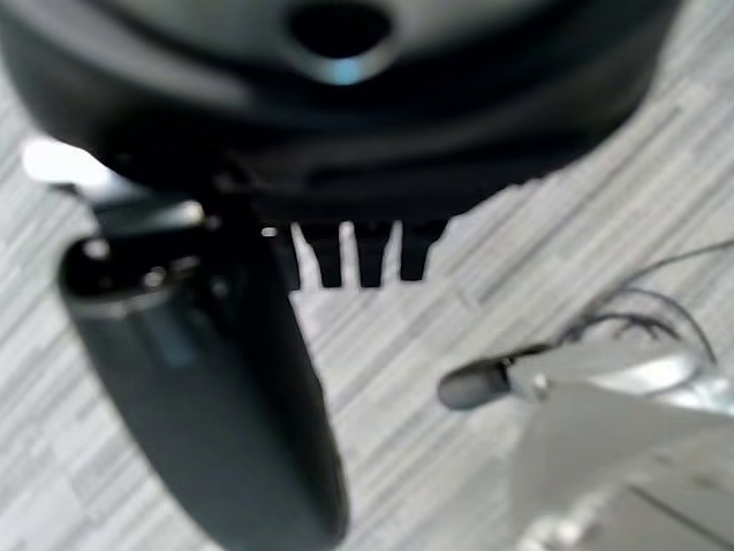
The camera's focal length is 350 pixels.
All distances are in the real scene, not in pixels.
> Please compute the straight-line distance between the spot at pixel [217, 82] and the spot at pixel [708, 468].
Approximately 155 millimeters
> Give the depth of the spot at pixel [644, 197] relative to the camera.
Approximately 618 millimeters
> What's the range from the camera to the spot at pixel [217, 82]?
Approximately 48 millimeters
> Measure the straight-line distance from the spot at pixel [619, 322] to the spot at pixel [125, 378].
Approximately 719 millimeters
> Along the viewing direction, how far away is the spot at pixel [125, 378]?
Approximately 63 millimeters
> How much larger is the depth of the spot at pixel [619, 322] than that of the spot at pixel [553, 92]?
Approximately 540 millimeters
